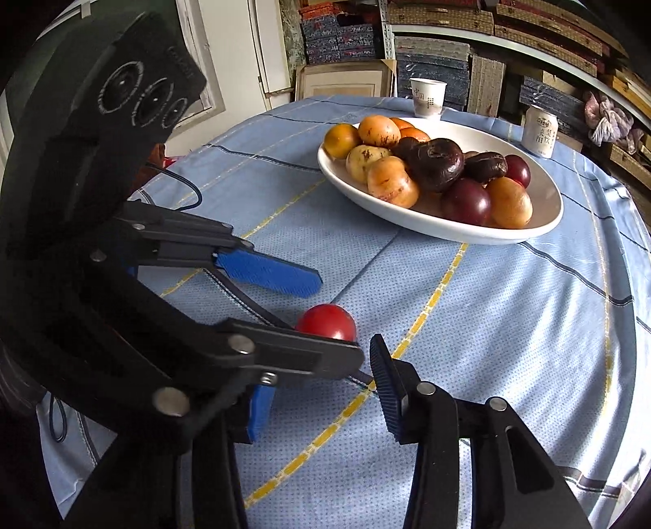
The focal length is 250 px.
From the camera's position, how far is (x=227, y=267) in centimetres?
12.6

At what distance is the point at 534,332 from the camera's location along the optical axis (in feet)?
0.386

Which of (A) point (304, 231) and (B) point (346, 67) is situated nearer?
(A) point (304, 231)

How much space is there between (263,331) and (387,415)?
5.2 cm

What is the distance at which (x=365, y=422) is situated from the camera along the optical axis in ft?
0.345

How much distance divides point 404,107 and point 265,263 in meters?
0.528

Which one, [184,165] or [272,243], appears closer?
[272,243]

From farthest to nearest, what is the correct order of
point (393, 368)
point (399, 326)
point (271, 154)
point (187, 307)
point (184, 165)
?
point (184, 165) > point (271, 154) > point (187, 307) > point (399, 326) > point (393, 368)

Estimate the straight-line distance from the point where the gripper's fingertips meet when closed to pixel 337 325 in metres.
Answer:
0.020

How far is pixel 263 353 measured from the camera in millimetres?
72

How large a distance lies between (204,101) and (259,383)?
1.535m

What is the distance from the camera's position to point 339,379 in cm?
9.2

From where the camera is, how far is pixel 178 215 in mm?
126

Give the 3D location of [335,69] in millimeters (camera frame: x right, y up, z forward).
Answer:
(48, 1186, 1067)

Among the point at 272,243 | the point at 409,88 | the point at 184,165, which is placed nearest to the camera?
the point at 272,243

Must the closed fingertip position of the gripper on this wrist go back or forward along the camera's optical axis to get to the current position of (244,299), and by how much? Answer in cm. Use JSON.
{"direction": "forward", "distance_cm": 3.5}

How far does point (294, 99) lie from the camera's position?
1.361 metres

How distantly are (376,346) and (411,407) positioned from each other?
36 millimetres

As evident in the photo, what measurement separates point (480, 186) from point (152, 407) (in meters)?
0.203

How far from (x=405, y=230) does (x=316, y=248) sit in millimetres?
70

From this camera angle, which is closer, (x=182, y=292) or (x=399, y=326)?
(x=399, y=326)

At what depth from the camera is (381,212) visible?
0.539ft

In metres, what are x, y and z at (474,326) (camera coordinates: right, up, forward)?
(0.088, -0.030, 0.130)

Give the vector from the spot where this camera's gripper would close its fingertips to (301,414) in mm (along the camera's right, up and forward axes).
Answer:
(-14, -32, -18)

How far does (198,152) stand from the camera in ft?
1.295

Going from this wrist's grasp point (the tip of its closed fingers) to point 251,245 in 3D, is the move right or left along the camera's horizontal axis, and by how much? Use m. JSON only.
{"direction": "left", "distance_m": 0.045}

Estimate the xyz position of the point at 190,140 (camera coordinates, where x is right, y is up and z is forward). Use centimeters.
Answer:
(-71.2, 71.5, 102.0)
